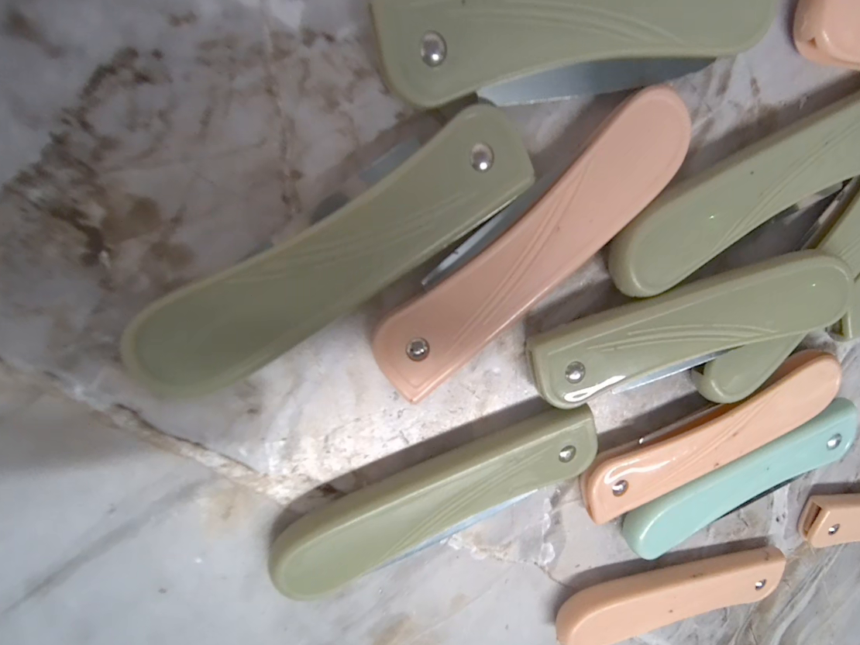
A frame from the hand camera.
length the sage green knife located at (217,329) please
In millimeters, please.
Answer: 98
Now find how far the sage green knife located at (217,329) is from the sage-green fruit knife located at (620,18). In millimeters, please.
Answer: 111
